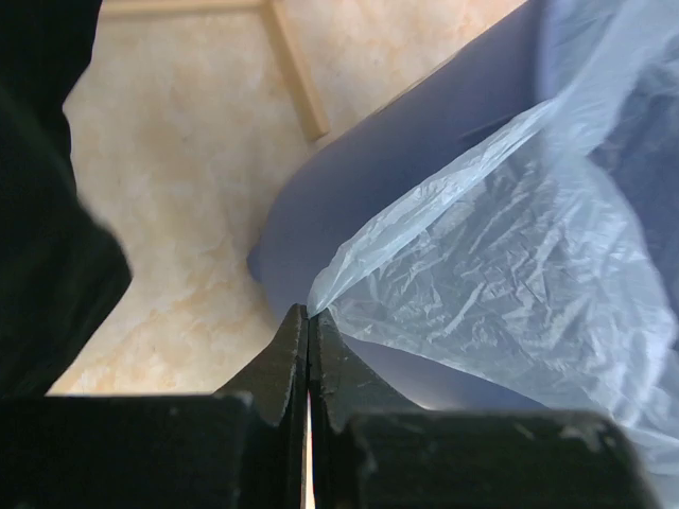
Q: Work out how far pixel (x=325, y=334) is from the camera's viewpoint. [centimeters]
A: 11.2 cm, roughly.
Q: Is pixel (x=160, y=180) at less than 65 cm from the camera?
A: Yes.
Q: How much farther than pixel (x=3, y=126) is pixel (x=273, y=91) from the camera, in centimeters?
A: Around 16.5 cm deeper.
